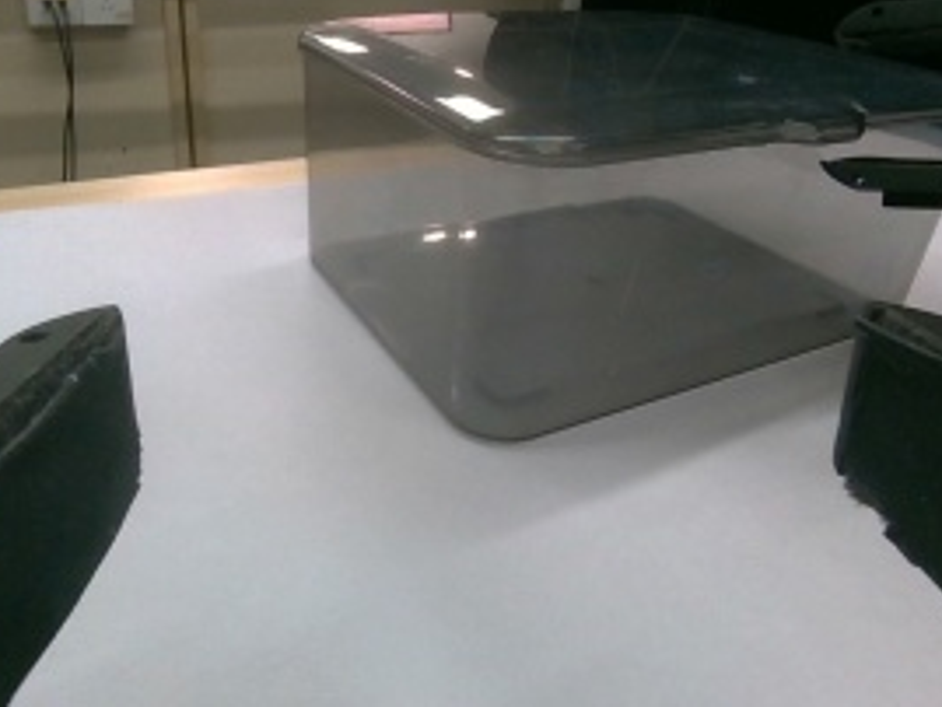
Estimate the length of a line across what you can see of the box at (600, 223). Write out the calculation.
Actual span ≈ 24.9 cm
Edge pixels: (314, 231), (933, 215)
Span in the image = √((933 − 314)² + (231 − 215)²) = 619 px
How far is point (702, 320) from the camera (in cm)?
26.0
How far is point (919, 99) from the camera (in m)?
0.27
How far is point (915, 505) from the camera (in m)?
0.08
